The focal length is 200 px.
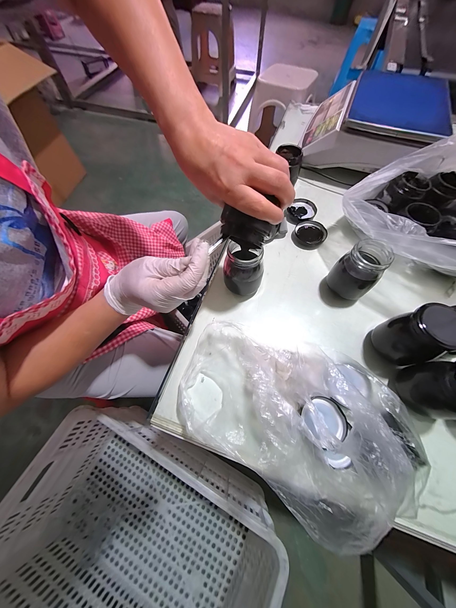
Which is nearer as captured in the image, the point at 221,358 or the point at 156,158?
the point at 221,358

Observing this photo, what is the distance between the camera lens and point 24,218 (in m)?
0.21

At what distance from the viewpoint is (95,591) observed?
563mm

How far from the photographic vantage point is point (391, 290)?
0.37 m

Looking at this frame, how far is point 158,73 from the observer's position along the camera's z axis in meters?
0.20

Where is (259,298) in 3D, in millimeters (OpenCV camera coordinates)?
(57, -10, 367)

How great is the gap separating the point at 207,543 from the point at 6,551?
54.1cm

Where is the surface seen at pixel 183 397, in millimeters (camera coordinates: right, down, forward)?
(-58, 122, 268)

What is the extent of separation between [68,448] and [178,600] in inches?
22.98

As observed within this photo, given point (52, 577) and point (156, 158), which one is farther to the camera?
point (156, 158)

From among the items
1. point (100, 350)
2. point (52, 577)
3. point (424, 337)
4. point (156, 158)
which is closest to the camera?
point (424, 337)

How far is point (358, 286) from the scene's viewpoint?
33.6 cm

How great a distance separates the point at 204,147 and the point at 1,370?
35.0 centimetres

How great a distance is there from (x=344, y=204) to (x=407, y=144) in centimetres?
21.4

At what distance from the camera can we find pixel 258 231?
9.05 inches

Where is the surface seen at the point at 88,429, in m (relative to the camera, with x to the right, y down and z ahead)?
(-0.429, 0.385, 0.628)

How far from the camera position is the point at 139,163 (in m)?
1.62

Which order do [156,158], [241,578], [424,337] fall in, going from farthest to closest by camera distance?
[156,158] > [241,578] > [424,337]

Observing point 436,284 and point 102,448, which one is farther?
point 102,448

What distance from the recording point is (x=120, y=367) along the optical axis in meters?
0.38

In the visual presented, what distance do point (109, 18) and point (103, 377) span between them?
0.47m

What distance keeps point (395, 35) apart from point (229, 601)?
259.2cm

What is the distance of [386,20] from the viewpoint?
3.680ft
